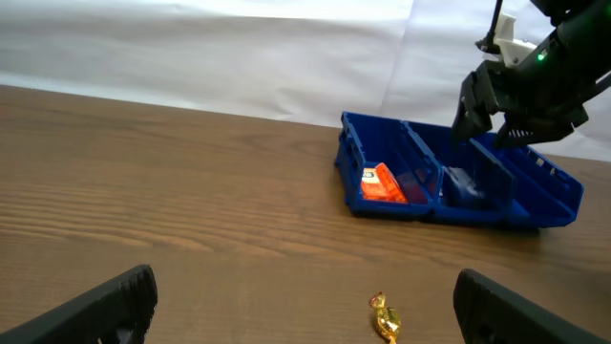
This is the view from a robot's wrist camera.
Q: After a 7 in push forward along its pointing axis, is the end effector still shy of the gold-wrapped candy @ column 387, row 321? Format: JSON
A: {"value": false}
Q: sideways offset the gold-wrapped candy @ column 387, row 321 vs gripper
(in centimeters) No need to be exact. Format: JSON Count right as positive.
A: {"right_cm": 7}
